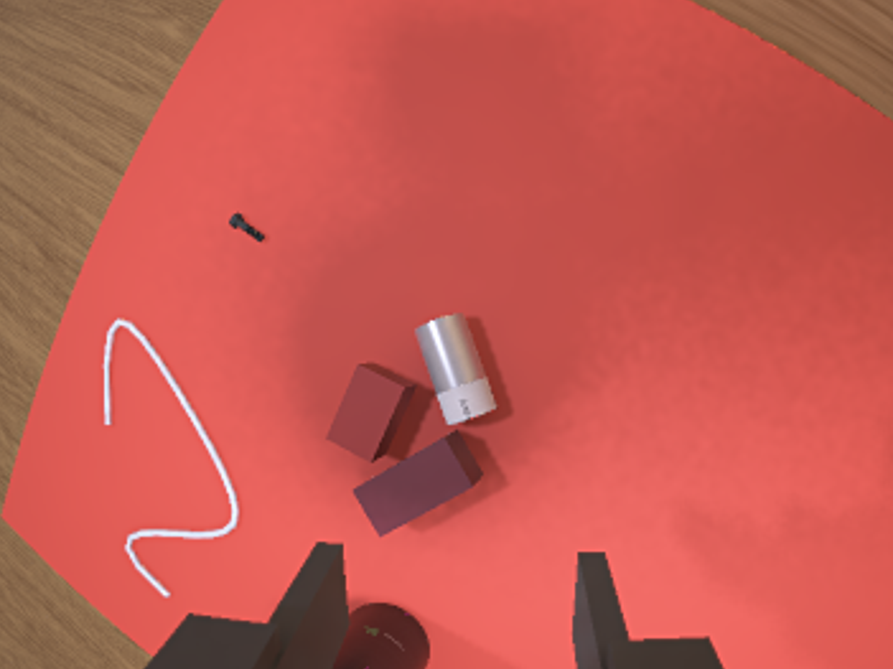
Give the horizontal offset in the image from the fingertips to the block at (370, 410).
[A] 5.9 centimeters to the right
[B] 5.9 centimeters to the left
[B]

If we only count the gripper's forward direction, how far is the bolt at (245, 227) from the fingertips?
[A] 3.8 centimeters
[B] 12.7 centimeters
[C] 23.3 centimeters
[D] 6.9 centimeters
[C]

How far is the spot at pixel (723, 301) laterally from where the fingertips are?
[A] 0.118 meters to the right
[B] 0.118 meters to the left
[A]

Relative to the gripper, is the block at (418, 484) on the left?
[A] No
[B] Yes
[B]

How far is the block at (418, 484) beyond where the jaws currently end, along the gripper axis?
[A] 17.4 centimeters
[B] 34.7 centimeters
[A]

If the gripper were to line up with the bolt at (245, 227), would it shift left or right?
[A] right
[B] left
[B]

